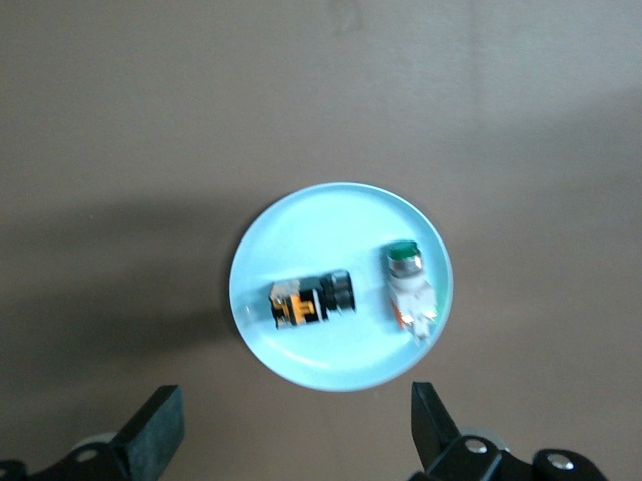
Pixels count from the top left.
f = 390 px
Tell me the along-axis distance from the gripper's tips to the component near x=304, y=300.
~14.0 centimeters

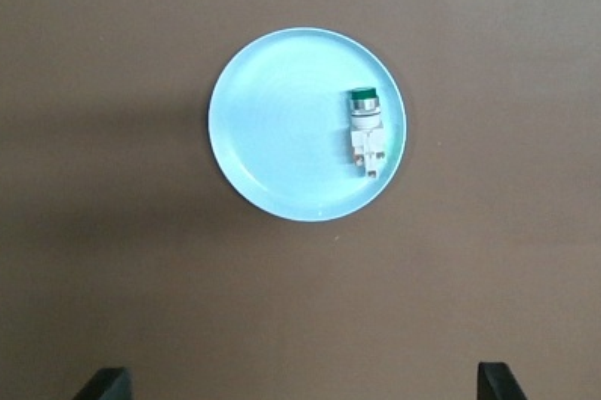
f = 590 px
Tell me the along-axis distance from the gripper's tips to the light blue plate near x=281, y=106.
~39.8 centimeters

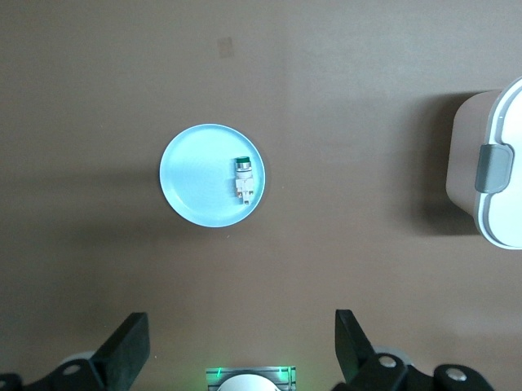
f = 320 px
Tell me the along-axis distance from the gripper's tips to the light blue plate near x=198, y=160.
~40.4 centimeters

